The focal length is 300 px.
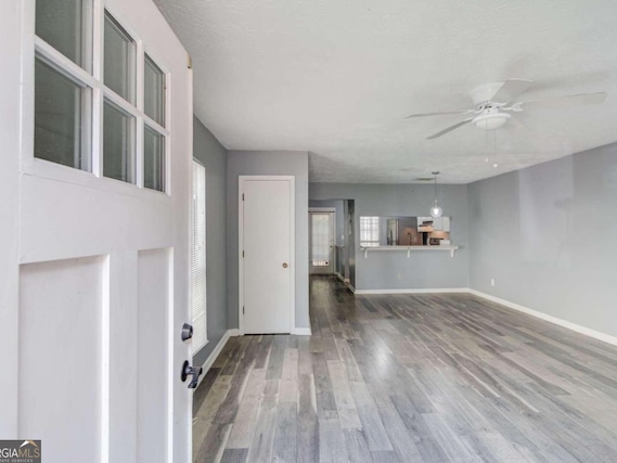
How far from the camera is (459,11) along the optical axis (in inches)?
55.8

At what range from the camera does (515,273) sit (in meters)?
5.16

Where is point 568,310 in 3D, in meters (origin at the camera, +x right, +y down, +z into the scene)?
(3.73, 1.13, 4.09)

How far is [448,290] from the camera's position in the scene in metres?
6.63

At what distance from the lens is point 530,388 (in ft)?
8.28

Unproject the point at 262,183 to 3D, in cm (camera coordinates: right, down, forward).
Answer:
(-60, -64, 402)

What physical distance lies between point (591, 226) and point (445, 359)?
2.78 metres

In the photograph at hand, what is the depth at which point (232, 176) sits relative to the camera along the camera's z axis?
158 inches

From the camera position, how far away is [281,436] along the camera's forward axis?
2019 millimetres

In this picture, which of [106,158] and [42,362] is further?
[106,158]

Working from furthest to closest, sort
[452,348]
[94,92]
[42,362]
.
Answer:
[452,348], [94,92], [42,362]

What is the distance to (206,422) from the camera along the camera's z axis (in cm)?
218

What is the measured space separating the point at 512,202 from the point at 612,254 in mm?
1903

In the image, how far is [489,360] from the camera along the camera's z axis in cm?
310

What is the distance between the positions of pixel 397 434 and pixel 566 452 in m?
1.03

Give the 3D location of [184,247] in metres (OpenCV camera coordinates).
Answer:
(-0.43, 0.06, 1.05)

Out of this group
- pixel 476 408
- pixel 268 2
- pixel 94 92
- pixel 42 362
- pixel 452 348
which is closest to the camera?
pixel 42 362

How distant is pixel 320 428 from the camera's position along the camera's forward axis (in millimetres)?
2078

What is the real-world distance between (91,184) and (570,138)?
4.56m

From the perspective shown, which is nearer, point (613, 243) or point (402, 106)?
point (402, 106)

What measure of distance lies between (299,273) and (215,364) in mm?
1487

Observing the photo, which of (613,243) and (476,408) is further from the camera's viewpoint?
(613,243)

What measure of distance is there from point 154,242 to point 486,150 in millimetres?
4334
